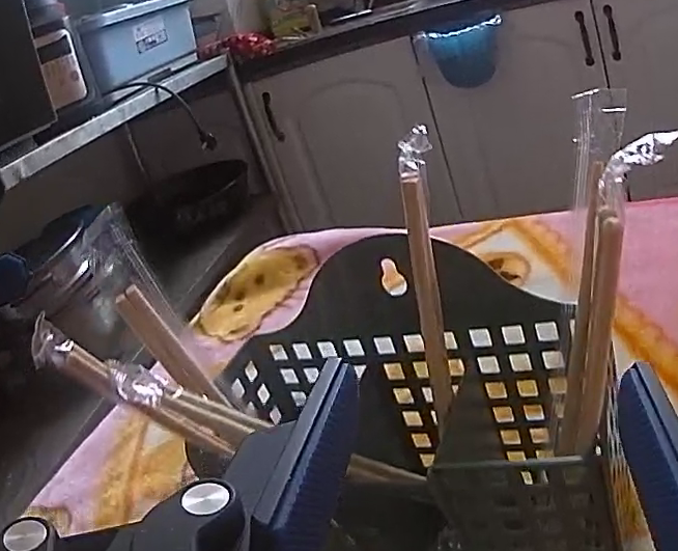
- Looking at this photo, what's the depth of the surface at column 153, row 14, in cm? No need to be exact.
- about 126cm
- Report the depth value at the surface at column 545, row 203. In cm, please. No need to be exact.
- about 146cm
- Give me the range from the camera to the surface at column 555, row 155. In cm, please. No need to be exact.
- about 139cm
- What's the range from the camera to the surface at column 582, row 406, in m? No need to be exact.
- about 0.18m
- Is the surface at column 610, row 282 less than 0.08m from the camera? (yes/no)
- no
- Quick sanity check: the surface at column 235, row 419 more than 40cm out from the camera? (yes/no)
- no
